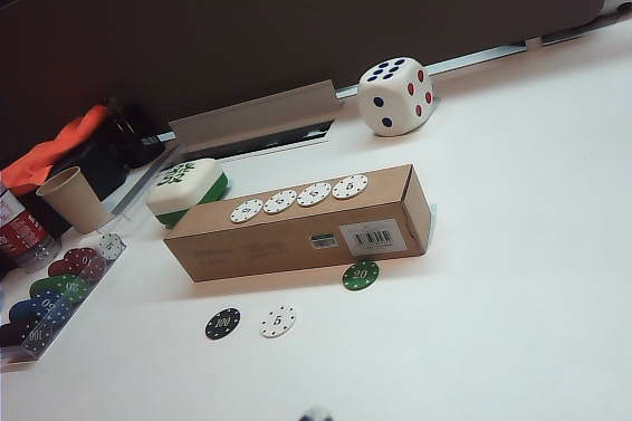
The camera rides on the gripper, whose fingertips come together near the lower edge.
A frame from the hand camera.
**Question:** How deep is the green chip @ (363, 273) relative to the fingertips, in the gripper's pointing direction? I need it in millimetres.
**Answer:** About 342 mm.

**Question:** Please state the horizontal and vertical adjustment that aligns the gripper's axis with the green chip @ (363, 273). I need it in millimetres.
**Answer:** Shift 1 mm right and 228 mm down.

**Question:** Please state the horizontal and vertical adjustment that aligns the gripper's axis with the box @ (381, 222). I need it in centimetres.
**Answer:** You'd move 1.8 cm right and 17.2 cm down.

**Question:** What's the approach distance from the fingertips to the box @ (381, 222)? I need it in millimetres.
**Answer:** Around 349 mm forward.

